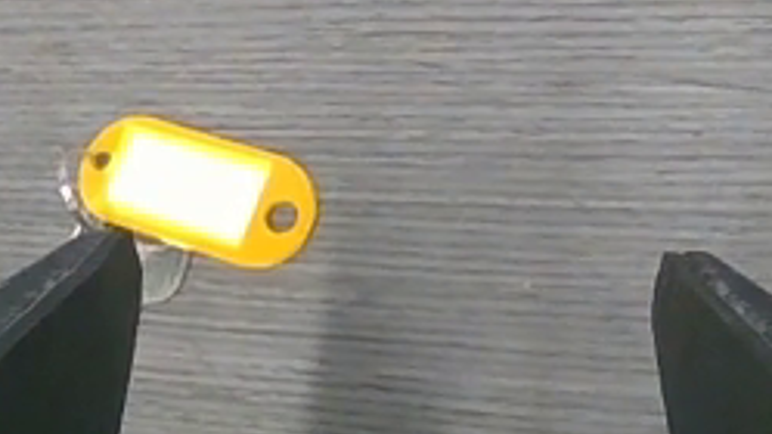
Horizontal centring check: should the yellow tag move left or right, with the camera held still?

right

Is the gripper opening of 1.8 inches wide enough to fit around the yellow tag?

yes

